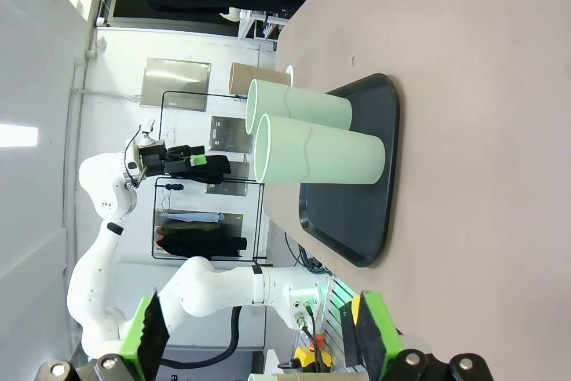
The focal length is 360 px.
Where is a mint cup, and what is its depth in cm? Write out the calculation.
Location: (296, 151)
Edges: (319, 125), (319, 182)
Size in the image = 182 - 125 = 57 px
Physical size ~ 7.1 cm
Depth = focal length * physical size / size in the image = 360 * 7.1 / 57 = 44.8 cm
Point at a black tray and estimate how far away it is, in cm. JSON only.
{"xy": [345, 216], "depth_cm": 55.9}
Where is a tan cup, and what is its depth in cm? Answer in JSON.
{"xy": [238, 71], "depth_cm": 88.8}
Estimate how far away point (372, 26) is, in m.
0.486
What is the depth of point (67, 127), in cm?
371.1
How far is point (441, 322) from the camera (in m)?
0.314
